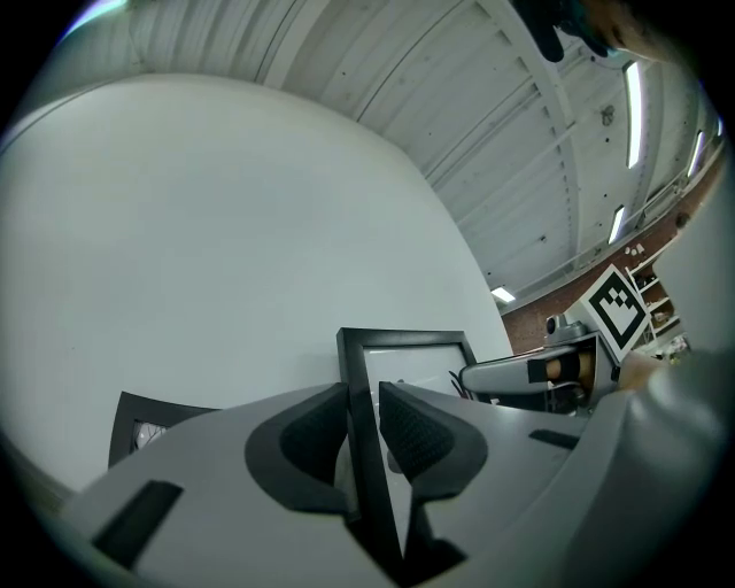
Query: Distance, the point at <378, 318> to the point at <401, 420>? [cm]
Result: around 11.6 cm
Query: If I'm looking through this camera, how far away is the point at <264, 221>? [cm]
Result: around 16.4 cm
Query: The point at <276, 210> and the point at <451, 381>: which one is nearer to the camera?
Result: the point at <451, 381>
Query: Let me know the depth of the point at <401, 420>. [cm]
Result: around 8.2 cm
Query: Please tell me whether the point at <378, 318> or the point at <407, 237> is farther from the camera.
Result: the point at <407, 237>
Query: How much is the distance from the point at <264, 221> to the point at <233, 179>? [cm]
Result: around 8.6 cm
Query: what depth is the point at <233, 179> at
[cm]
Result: around 16.1 cm
